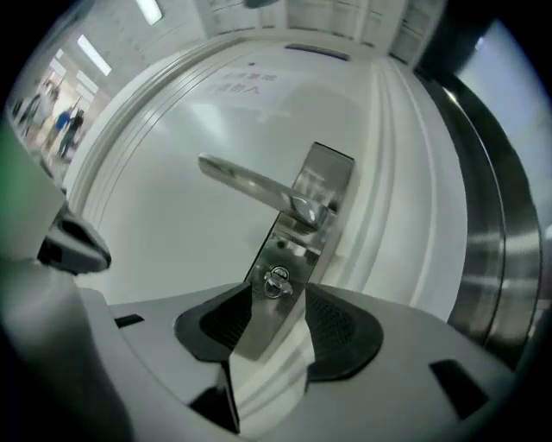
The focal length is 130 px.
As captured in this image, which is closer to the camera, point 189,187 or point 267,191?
point 267,191

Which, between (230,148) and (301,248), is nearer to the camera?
(301,248)

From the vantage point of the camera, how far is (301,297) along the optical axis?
140mm

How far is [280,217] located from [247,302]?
0.309ft

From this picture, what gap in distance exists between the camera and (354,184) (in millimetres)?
171

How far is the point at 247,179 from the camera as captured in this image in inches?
4.02

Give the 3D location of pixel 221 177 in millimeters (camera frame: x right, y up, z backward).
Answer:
(-52, 39, -110)

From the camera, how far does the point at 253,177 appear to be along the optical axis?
0.331 feet

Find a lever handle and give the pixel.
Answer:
(246,183)

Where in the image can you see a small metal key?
(277, 280)

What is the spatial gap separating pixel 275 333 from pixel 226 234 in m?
0.141

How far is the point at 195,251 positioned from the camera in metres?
0.161

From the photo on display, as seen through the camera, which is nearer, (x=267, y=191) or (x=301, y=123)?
(x=267, y=191)

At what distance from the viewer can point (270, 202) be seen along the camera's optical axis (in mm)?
106

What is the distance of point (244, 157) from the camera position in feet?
0.614

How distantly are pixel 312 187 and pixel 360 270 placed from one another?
11.6 centimetres

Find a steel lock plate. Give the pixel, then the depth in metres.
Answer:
(325, 177), 0.171 metres

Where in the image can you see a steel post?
(505,243)

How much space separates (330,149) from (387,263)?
0.592 feet

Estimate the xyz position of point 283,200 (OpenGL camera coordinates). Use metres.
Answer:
(0.004, 0.015, -0.100)

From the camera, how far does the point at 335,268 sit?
13.4 cm
